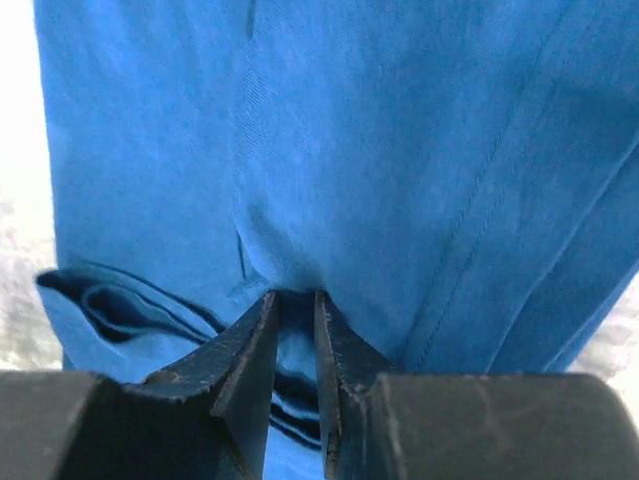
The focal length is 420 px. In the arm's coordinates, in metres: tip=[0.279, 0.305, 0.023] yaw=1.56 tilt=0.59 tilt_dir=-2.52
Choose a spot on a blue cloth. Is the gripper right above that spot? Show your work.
Blue cloth: at (424, 162)
Spot straight below the gripper: (295, 302)
Offset right in the picture ≈ 0.039 m
Offset up in the picture ≈ 0.052 m
Picture right, in the arm's axes = (cos(yaw), sin(yaw)) = (cos(1.56), sin(1.56)) = (0.011, 1.000)
Picture up, in the arm's axes = (-sin(yaw), cos(yaw)) = (-1.000, 0.011)
Move = offset right * picture right + offset up * picture up = 0.039 * (0.011, 1.000) + 0.052 * (-1.000, 0.011) = (-0.052, 0.040) m
New position = tip + move = (0.279, 0.305) + (-0.052, 0.040) = (0.227, 0.345) m
Length of the move = sqrt((-0.052)^2 + 0.040^2) = 0.066 m
Lined up (within 0.02 m)? 0.066 >= 0.02, so no
